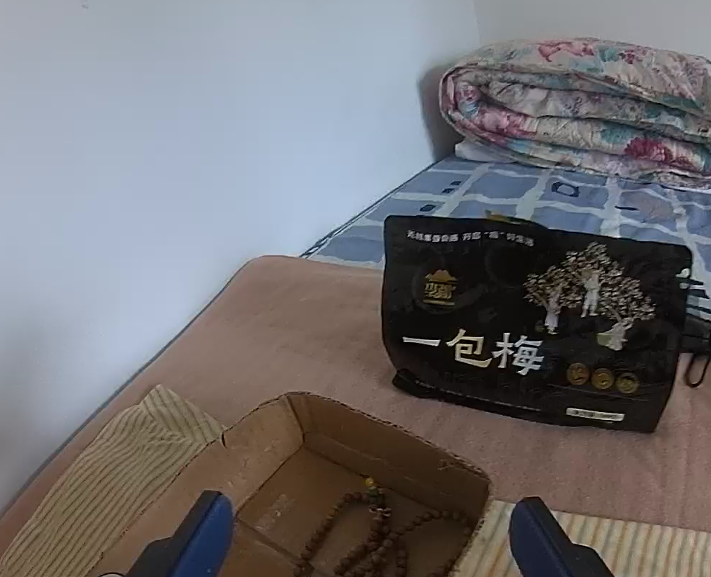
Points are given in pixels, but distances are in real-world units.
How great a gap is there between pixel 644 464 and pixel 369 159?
73.7 centimetres

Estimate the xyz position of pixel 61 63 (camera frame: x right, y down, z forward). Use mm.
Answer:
(-301, -256, 348)

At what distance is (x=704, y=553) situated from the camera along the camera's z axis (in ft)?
0.604

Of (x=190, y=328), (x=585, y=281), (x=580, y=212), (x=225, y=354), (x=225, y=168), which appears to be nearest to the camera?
(x=585, y=281)

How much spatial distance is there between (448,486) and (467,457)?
0.232 feet

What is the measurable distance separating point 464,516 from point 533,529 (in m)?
0.179

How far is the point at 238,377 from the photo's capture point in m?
0.432

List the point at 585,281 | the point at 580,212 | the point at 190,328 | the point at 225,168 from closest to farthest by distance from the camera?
the point at 585,281, the point at 190,328, the point at 225,168, the point at 580,212

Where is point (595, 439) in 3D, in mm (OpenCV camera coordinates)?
(190, 111, 296)

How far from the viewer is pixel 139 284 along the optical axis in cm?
48.2

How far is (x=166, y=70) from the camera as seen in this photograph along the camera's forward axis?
463 millimetres

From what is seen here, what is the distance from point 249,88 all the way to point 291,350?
38.6 centimetres

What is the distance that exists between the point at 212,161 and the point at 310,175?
205mm

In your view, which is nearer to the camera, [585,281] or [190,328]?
[585,281]

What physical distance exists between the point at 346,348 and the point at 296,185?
348mm

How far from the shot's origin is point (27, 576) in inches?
9.65

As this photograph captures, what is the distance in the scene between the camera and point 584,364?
0.293 meters

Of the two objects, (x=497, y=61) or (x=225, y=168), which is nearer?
(x=225, y=168)

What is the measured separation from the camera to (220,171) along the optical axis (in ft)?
1.855

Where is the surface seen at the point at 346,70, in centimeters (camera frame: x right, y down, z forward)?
(-1.8, -40.8, 75.5)

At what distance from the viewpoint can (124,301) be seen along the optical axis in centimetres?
46.7

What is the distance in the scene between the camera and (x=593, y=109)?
838 mm
